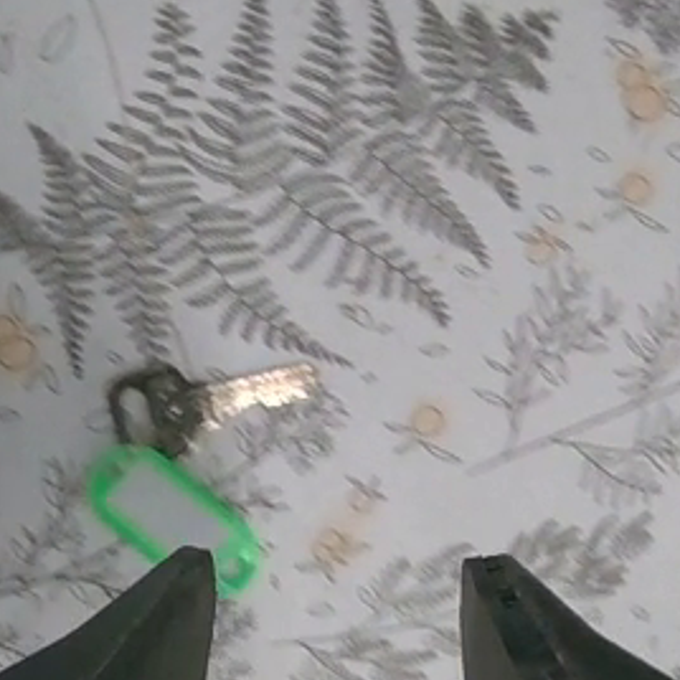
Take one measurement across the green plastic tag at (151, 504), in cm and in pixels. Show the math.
Actual size ≈ 4.8 cm
Endpoints: (98, 464), (250, 578)
Size in the image = √((250 - 98)² + (578 - 464)²) = 190 px
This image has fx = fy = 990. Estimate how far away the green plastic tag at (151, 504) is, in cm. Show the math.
Depth = focal length × actual size / size in the image = 990 × 4.8 / 190 = 25.0 cm
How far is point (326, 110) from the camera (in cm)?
25.2
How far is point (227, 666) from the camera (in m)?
0.256
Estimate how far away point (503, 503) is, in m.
0.271
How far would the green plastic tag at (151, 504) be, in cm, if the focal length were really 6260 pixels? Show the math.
Depth = focal length × actual size / size in the image = 6260 × 4.8 / 190 = 158.1 cm
